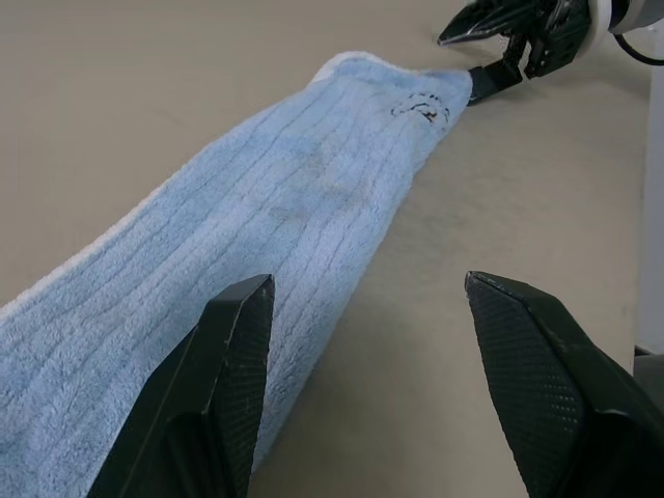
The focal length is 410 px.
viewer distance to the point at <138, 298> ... 16.0 cm.
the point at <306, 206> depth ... 20.6 cm.
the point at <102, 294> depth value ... 16.1 cm.
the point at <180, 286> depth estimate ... 16.6 cm.
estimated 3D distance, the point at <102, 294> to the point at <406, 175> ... 16.6 cm.
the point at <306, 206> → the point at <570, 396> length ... 15.8 cm.
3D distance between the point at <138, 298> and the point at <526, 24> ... 31.0 cm.
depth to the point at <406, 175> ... 23.8 cm.
